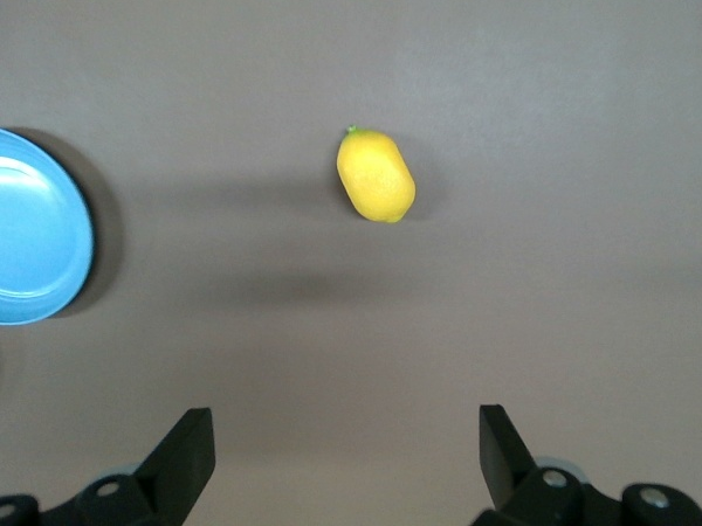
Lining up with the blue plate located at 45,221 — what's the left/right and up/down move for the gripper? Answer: left: 32.2 cm, then up: 5.2 cm
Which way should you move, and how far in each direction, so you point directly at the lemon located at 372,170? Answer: right: 0.9 cm, then up: 9.9 cm
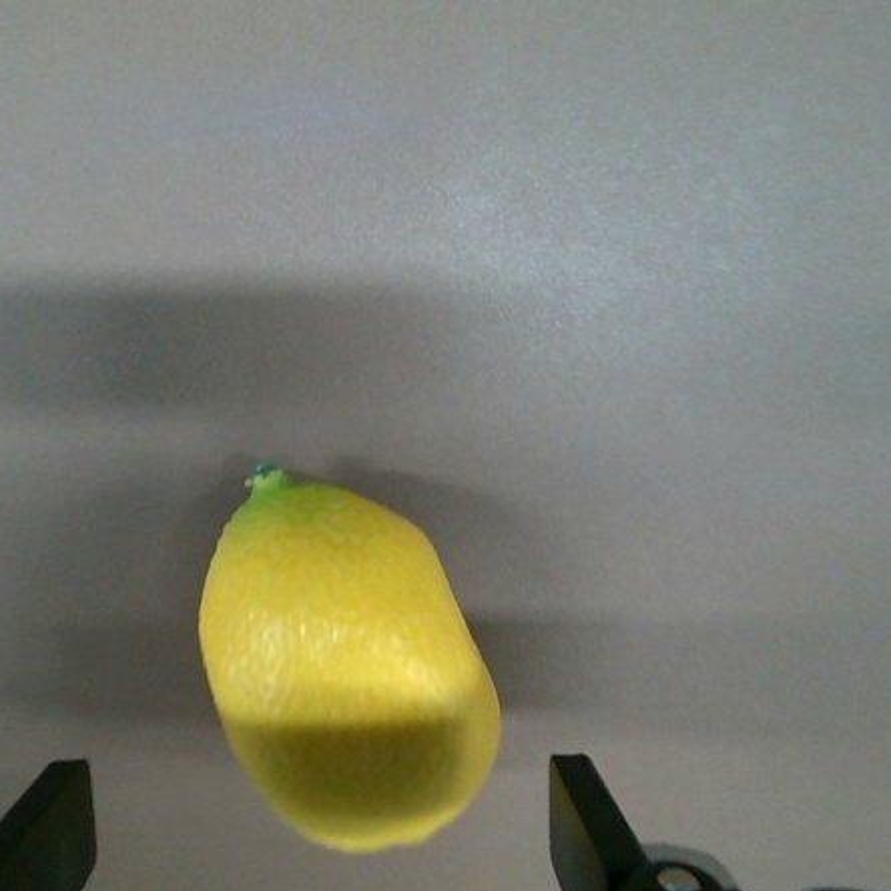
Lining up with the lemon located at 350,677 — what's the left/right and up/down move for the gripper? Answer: right: 0.6 cm, then up: 2.1 cm
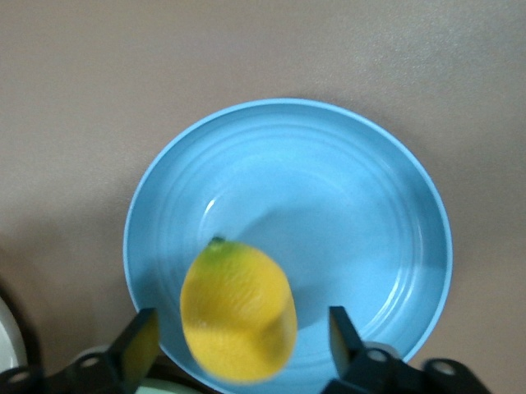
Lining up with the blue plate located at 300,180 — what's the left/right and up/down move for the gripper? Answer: right: 3.4 cm, then up: 6.6 cm
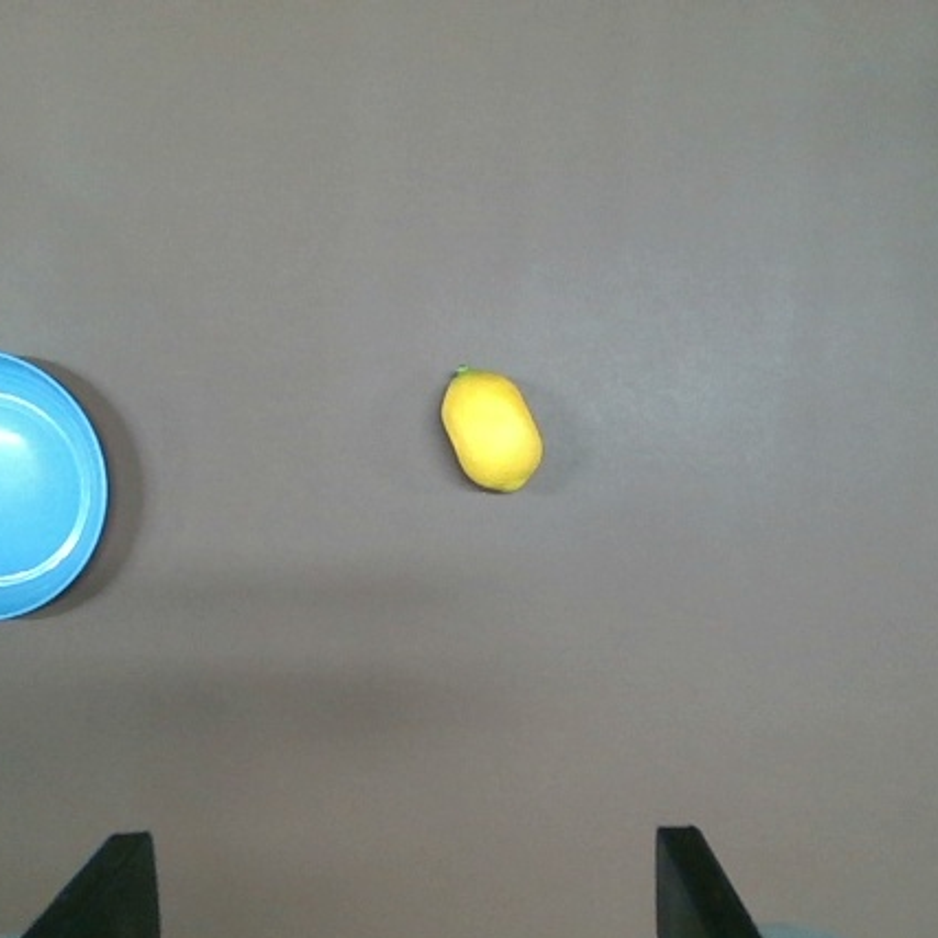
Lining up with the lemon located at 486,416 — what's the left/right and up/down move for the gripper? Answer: right: 2.9 cm, then up: 8.8 cm
